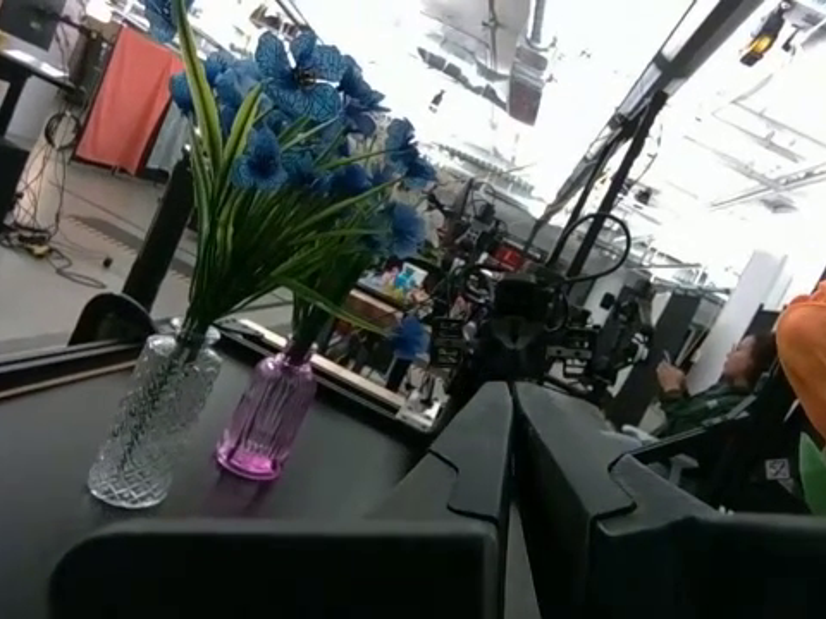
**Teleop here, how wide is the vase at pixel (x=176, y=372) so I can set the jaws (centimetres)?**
4.9

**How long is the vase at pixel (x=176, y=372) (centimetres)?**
13.5

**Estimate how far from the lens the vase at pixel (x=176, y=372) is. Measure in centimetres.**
38.6

